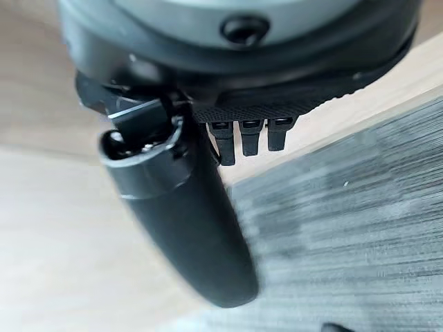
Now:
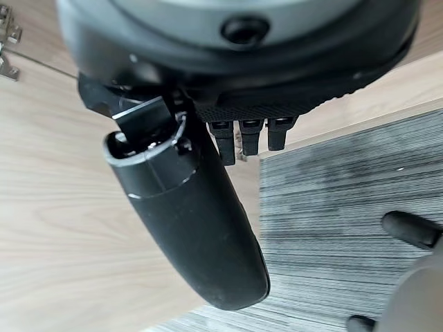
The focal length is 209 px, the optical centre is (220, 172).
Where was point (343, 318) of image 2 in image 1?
out of view
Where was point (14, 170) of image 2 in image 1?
out of view
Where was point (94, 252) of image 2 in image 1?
[51, 311]
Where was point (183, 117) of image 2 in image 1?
on the gripper
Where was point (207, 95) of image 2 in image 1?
on the gripper
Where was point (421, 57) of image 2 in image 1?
hidden
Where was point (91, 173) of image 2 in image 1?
[40, 234]
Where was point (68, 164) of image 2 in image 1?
[16, 229]
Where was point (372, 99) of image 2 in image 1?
[314, 123]
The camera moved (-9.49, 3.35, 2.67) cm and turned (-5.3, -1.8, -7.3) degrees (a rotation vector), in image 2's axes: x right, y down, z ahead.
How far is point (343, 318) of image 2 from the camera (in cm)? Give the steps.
In image 1: out of view, so can't triangulate
Depth by eye ≈ 57.3 cm
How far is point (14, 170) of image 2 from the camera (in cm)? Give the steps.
In image 1: out of view, so can't triangulate
Depth by eye ≈ 30.1 cm
